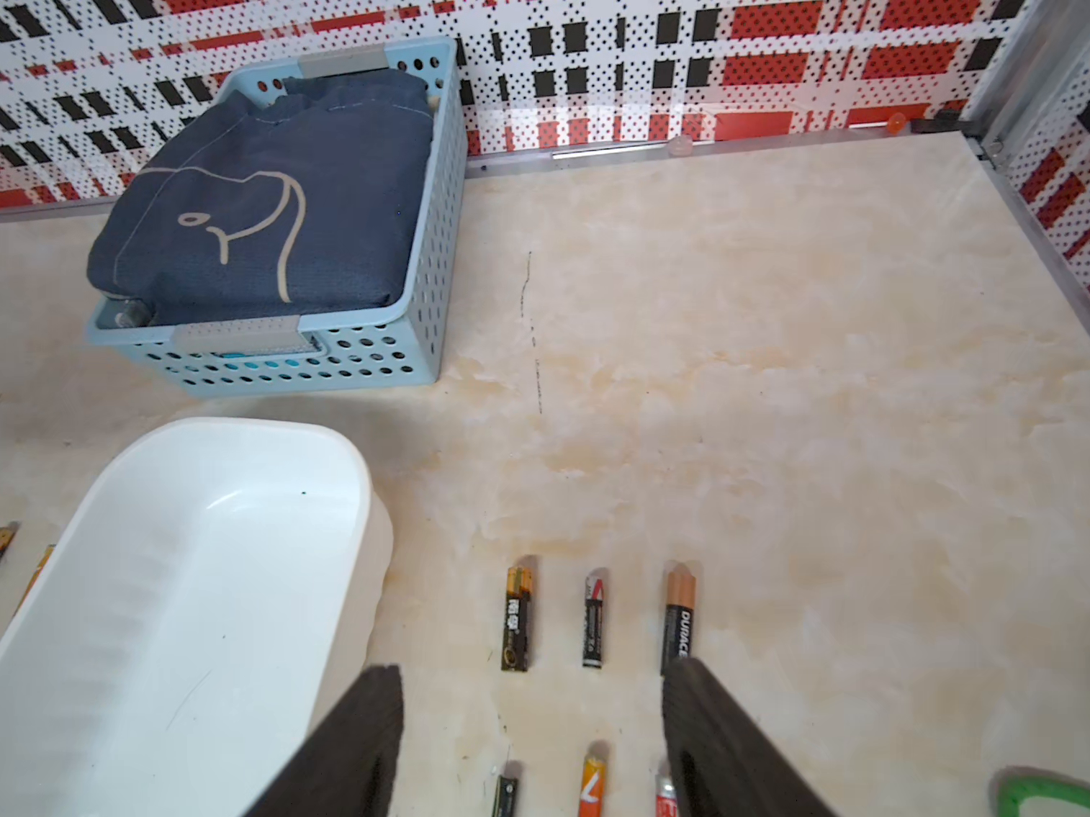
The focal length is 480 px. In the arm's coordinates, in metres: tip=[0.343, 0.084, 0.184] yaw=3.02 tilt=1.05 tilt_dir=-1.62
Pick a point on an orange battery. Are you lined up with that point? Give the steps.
Orange battery: at (595, 769)
Going straight down, the gripper lands at: (572, 742)
Error right in the image ≈ 0.010 m
Error up in the image ≈ -0.010 m
Image right, in the arm's axes = (cos(yaw), sin(yaw)) = (cos(3.02), sin(3.02)) = (-0.993, 0.121)
Image up, in the arm's axes = (-sin(yaw), cos(yaw)) = (-0.121, -0.993)
Move = error right × image right + error up × image up = 0.010 × (-0.993, 0.121) + (-0.010) × (-0.121, -0.993) = (-0.009, 0.011) m
Goal = tip + move = (0.343, 0.084) + (-0.009, 0.011) = (0.334, 0.095) m
Distance to move = √((-0.009)² + 0.011²) = 0.014 m
Lined up (within 0.02 m)? 0.014 < 0.02, so yes
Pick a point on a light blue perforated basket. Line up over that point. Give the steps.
Light blue perforated basket: at (370, 346)
Going straight down, the gripper lands at: (572, 742)
Error right in the image ≈ -0.117 m
Error up in the image ≈ 0.198 m
Image right, in the arm's axes = (cos(yaw), sin(yaw)) = (cos(3.02), sin(3.02)) = (-0.993, 0.121)
Image up, in the arm's axes = (-sin(yaw), cos(yaw)) = (-0.121, -0.993)
Move = error right × image right + error up × image up = -0.117 × (-0.993, 0.121) + 0.198 × (-0.121, -0.993) = (0.092, -0.211) m
Goal = tip + move = (0.343, 0.084) + (0.092, -0.211) = (0.435, -0.127) m
Distance to move = √(0.092² + (-0.211)²) = 0.230 m
Lined up before the move (within 0.02 m)? 0.230 ≥ 0.02, so no
